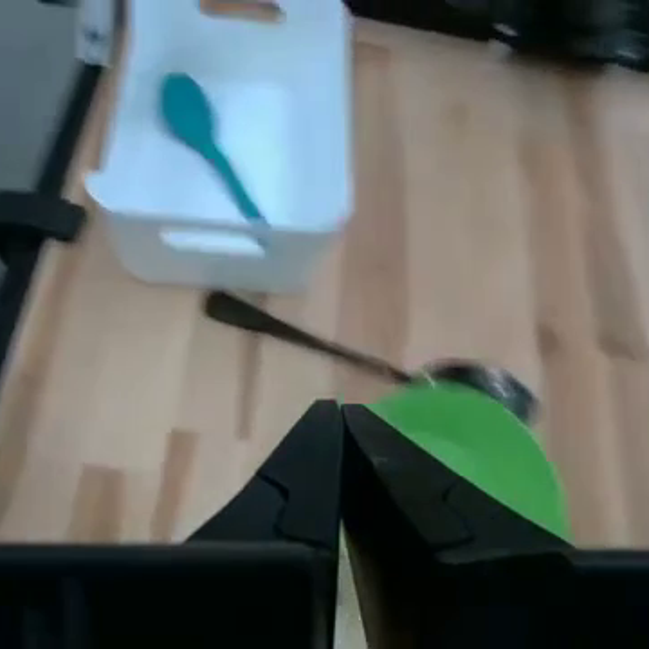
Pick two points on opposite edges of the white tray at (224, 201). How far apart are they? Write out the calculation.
Real span ≈ 14.0 cm
Edge pixels: (103, 147), (350, 147)
Apparent span = 350 - 103 = 247 px
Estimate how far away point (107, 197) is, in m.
0.297
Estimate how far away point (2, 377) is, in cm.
32.7
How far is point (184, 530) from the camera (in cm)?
30.5
